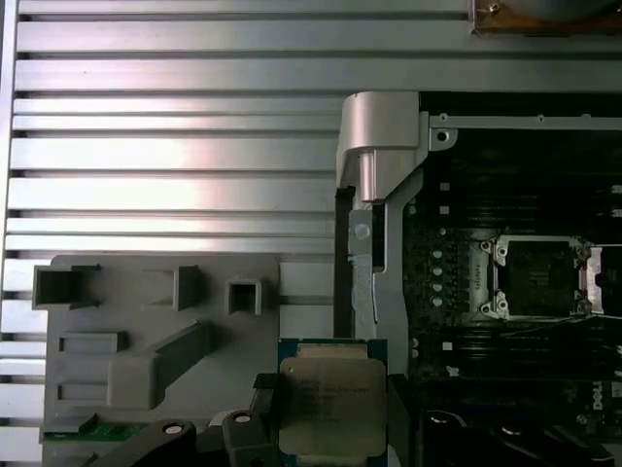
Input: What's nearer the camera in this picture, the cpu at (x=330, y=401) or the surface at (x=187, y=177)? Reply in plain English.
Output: Comparing the cpu at (x=330, y=401) and the surface at (x=187, y=177), the smaller distance from the camera belongs to the cpu at (x=330, y=401).
